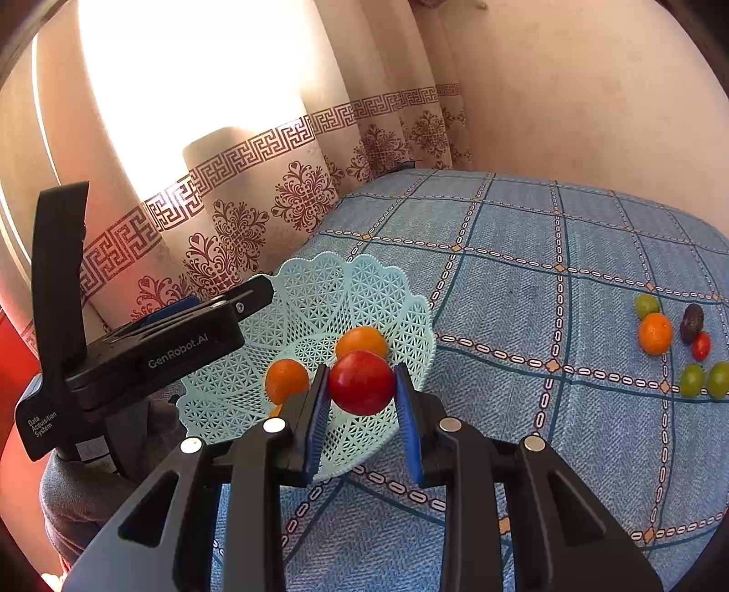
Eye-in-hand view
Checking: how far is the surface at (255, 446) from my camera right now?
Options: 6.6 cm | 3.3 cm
6.6 cm
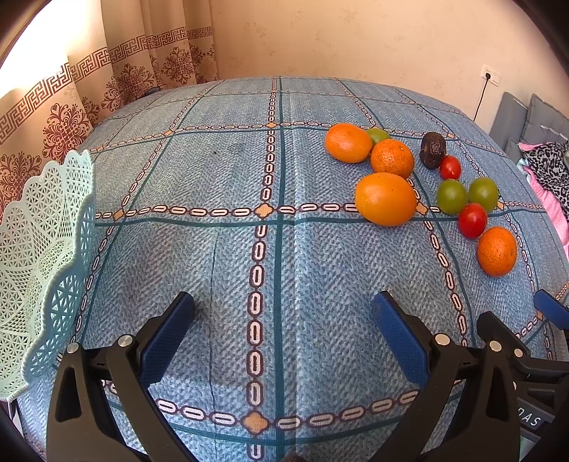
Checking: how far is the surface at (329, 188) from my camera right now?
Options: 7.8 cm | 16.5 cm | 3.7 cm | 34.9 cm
16.5 cm
